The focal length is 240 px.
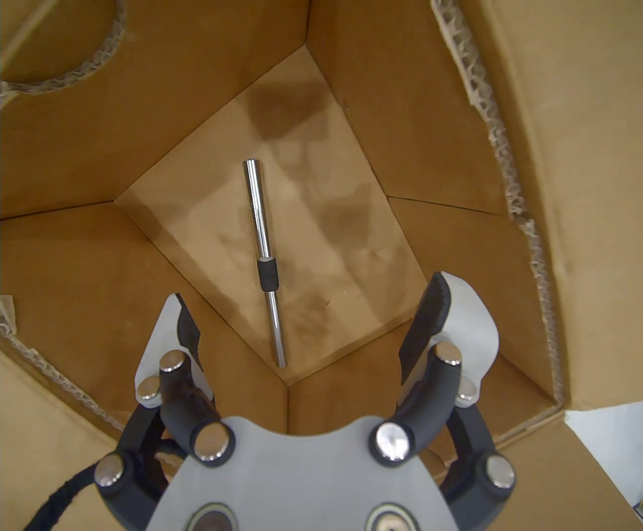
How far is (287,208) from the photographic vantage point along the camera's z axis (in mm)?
240

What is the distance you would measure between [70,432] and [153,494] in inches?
3.98

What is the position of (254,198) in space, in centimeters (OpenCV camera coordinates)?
(-5.2, -6.3, 21.9)

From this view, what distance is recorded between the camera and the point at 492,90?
78 millimetres

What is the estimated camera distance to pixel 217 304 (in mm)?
274

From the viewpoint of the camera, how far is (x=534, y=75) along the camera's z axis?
0.231 feet

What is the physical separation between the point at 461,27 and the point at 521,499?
26.0cm

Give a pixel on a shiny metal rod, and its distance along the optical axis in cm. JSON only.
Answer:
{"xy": [264, 251], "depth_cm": 24.0}

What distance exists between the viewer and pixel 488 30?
0.223 ft

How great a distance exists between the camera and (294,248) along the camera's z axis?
10.09 inches

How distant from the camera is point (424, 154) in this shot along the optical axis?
0.134 meters

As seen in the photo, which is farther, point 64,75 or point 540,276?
point 540,276

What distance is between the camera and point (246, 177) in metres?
0.214

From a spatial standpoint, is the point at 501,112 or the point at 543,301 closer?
the point at 501,112

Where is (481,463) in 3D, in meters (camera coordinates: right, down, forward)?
(0.048, 0.054, 0.065)

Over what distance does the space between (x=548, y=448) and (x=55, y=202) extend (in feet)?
1.247

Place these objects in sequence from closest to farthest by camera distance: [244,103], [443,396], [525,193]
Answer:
1. [443,396]
2. [525,193]
3. [244,103]

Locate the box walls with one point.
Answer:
[402, 101]

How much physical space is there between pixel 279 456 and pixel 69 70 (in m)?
0.145
